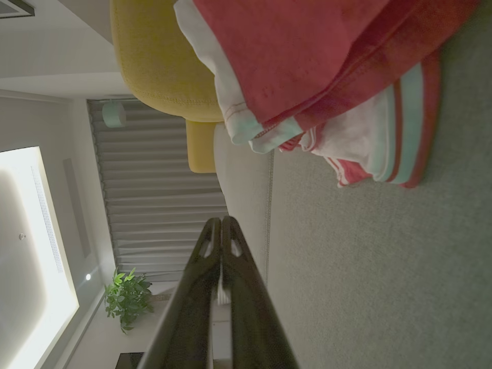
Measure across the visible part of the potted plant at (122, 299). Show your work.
Actual span ≈ 69.6 cm
Edges: (107, 313), (146, 281)
Apparent span = √((146 - 107)² + (313 - 281)²) = 50 px
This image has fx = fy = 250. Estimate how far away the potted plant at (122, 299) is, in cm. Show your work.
Depth = focal length · actual span / apparent span = 250 · 69.6 / 50 = 348.0 cm
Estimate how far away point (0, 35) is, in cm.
158.7
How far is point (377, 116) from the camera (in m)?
0.129
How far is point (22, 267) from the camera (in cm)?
260.7
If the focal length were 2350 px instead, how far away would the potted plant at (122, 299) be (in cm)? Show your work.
Depth = focal length · actual span / apparent span = 2350 · 69.6 / 50 = 3271.2 cm
